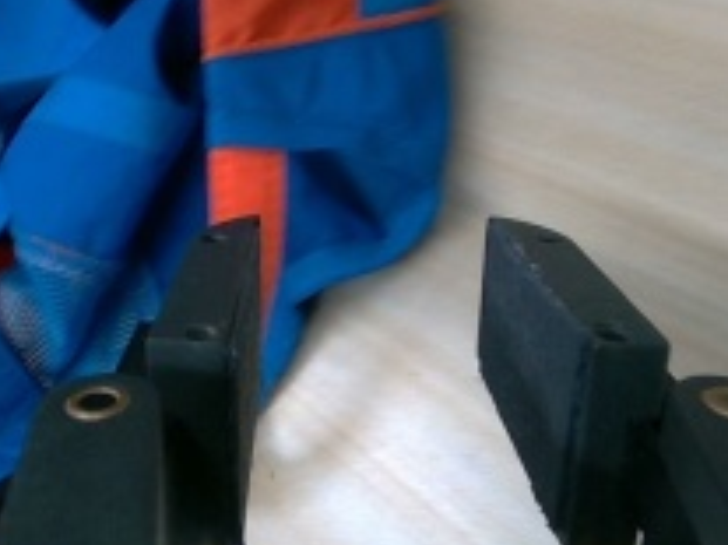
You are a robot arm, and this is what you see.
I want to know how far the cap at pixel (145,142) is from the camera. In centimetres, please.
Around 18.5 cm.

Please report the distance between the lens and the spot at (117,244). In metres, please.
Around 0.192 m.

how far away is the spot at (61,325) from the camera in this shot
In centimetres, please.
Around 19.9 cm.

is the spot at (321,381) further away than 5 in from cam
Yes.

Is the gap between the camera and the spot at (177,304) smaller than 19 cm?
Yes.

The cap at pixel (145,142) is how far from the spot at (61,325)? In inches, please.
Around 2.2 in.

